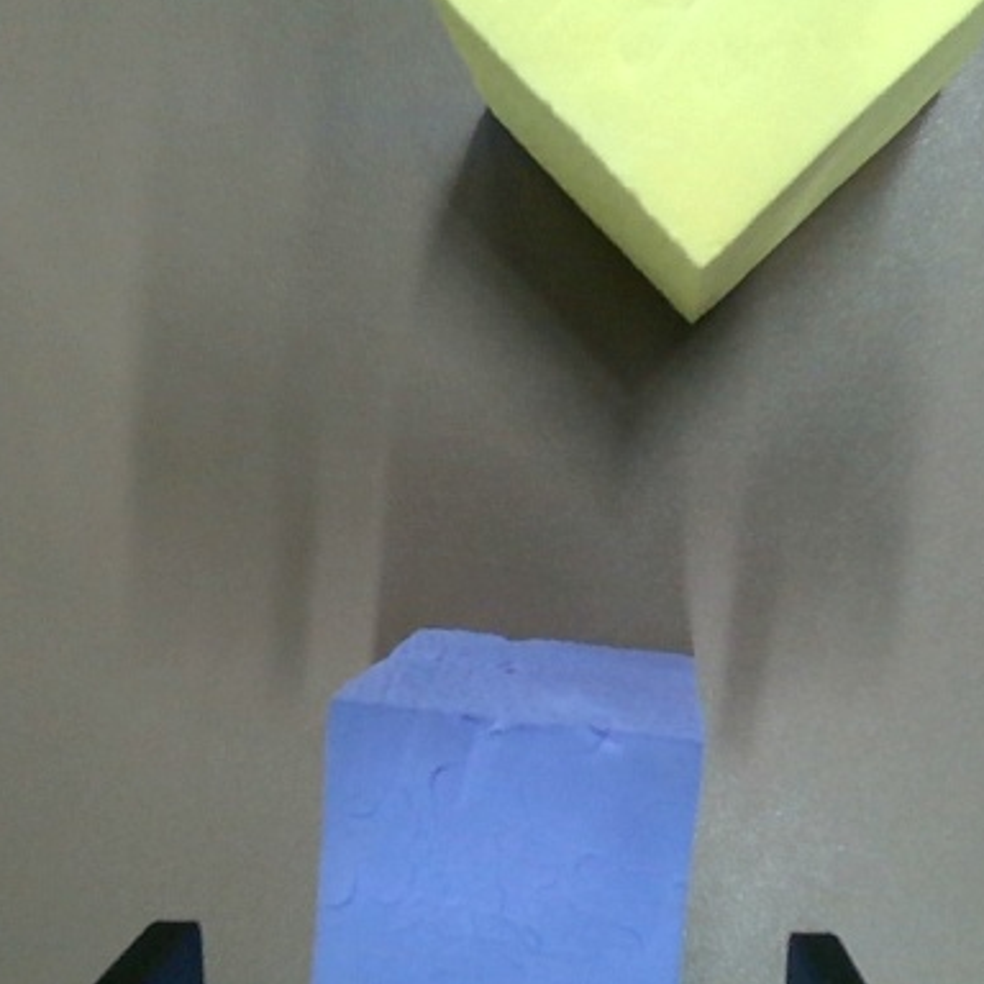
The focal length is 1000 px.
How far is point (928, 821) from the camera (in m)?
0.204
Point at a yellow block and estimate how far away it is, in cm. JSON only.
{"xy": [695, 111], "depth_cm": 13.4}
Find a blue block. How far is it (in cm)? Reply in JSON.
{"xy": [508, 782], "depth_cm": 15.1}
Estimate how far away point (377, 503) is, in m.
0.207
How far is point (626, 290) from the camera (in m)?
0.196
